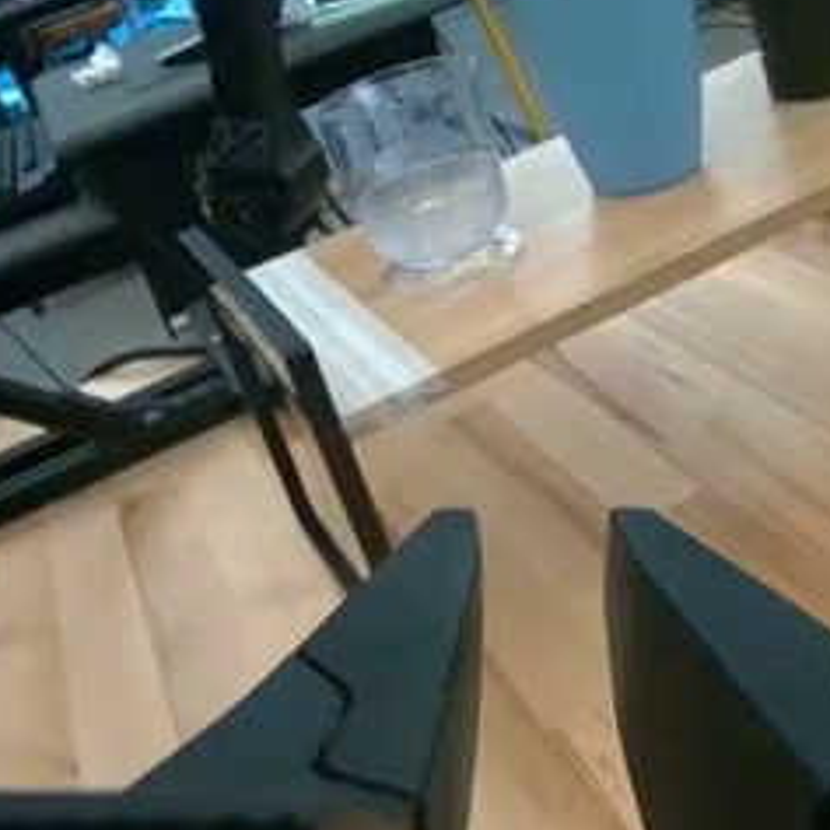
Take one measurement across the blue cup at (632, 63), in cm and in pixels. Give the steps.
Physical span ≈ 7.2 cm
Opposite edges: (536, 80), (698, 53)
Span in the image = sqrt((698 - 536)^2 + (80 - 53)^2) = 164 px
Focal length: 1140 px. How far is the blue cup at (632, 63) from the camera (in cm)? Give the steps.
Distance = focal length * physical span / span in the image = 1140 * 7.2 / 164 = 50.0 cm
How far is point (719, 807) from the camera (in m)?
0.08
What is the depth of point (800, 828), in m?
0.07
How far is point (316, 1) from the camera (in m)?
1.19
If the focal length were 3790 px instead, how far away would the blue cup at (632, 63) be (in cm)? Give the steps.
Distance = focal length * physical span / span in the image = 3790 * 7.2 / 164 = 166.4 cm
